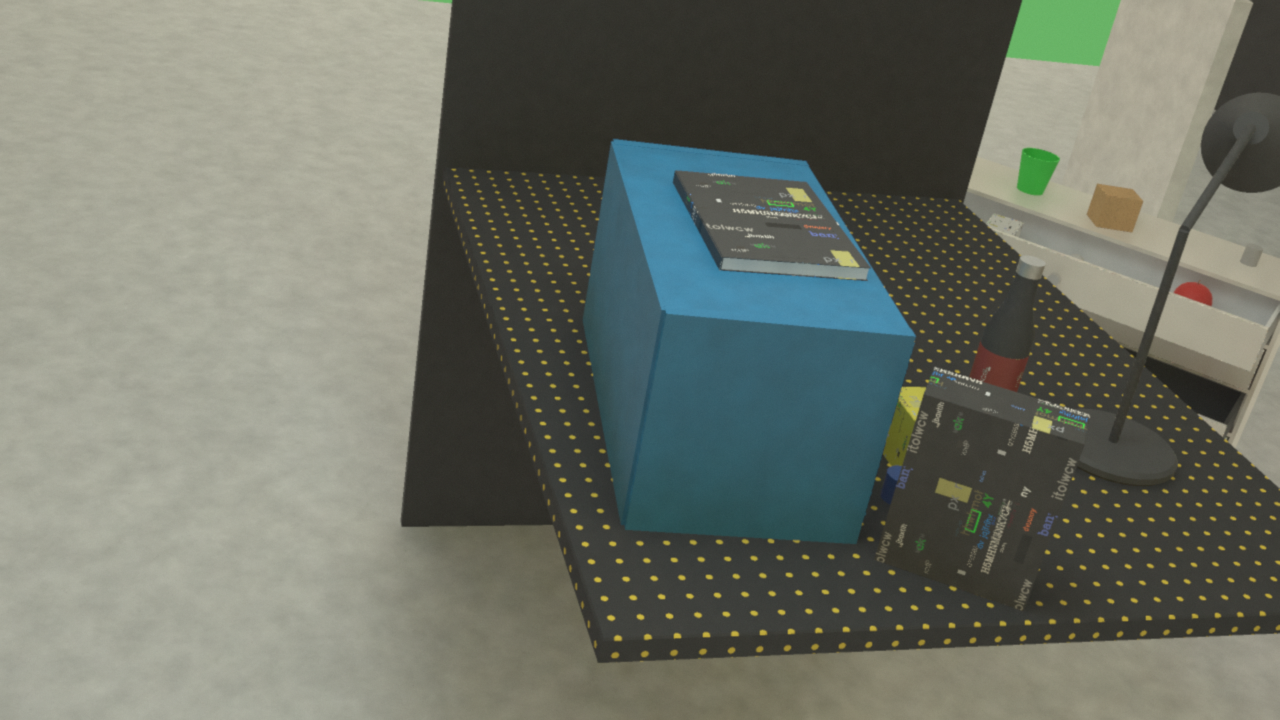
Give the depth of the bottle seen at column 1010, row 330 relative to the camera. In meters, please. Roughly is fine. 1.6 m.
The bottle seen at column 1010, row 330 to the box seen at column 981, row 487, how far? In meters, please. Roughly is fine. About 0.3 m.
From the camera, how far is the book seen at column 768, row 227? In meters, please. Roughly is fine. About 1.5 m.
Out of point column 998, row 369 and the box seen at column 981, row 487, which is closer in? I'd say the box seen at column 981, row 487.
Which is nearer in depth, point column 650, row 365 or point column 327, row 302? It looks like point column 650, row 365 is nearer.
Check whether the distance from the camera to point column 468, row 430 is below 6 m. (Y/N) Y
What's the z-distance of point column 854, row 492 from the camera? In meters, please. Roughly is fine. Looks like 1.4 m.
